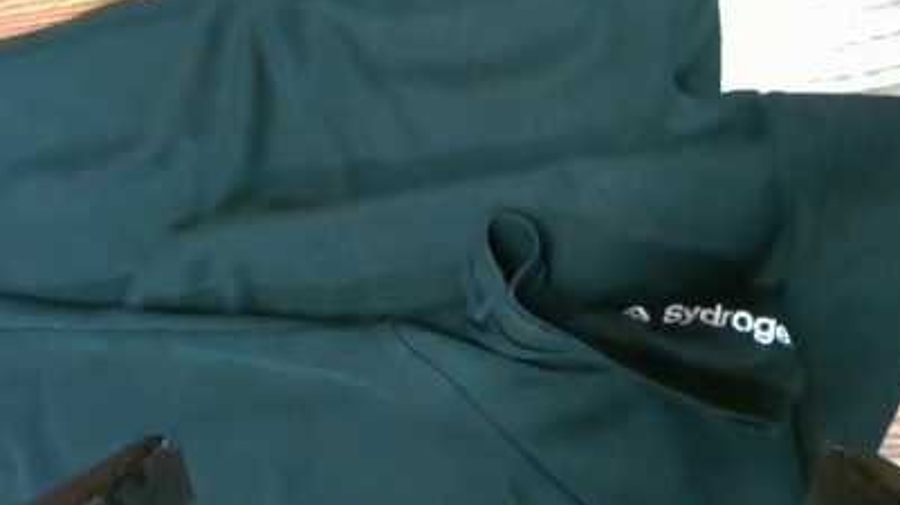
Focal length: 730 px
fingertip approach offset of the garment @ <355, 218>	0.226 metres.
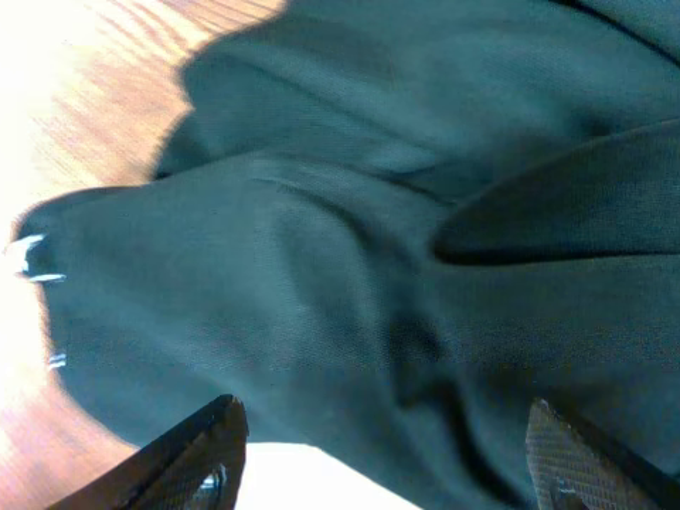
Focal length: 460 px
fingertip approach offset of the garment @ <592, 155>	0.058 metres.
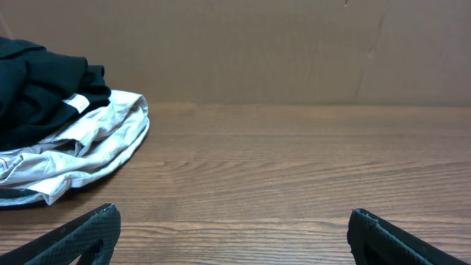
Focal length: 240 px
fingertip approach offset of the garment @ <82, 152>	0.201 metres.
